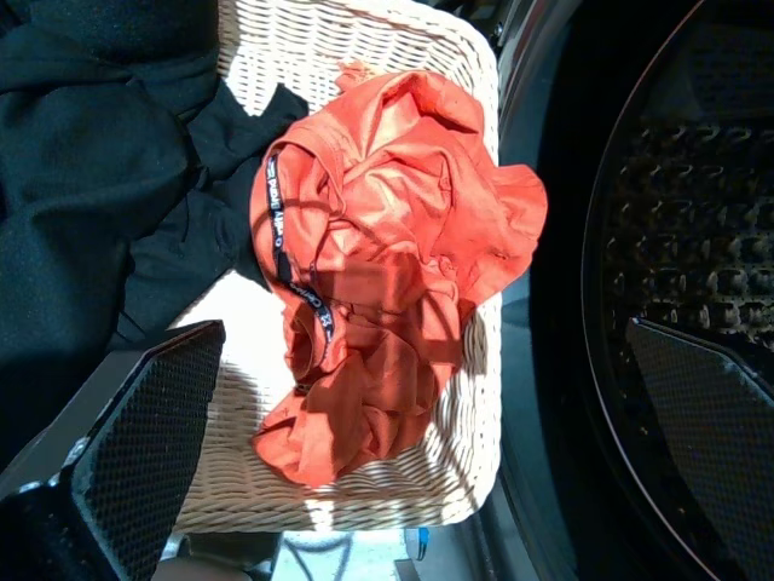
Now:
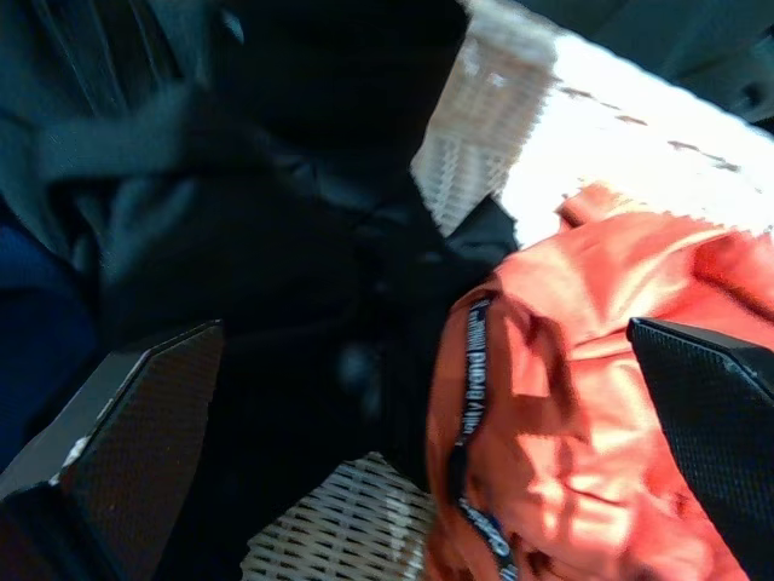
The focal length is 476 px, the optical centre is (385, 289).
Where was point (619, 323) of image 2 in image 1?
[371, 150]
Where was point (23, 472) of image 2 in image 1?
on the gripper
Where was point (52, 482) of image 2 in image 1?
on the gripper
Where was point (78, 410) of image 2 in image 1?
on the gripper
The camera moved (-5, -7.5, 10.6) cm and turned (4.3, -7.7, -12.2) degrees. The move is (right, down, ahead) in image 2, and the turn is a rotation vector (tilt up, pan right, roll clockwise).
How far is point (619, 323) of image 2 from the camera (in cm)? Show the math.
In image 1: (371, 150)
Lens distortion: small
Without the rotation = (371, 150) rotated by (-4.3, 7.7, 12.2) degrees = (460, 194)
Parallax in x = 460 - 619 = -159 px
Pixels from centre = 460 - 385 = 75 px
Depth = (focal length × move right - pixels from centre × move ahead) / parallax = (476 × (-5) - 75 × 10.6) / (-159) = (-2380 - 795) / (-159) = -3175 / (-159) = 20.0 cm
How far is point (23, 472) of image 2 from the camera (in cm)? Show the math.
In image 1: it moves with the camera, so can't triangulate
Estimated depth ≈ 5.6 cm
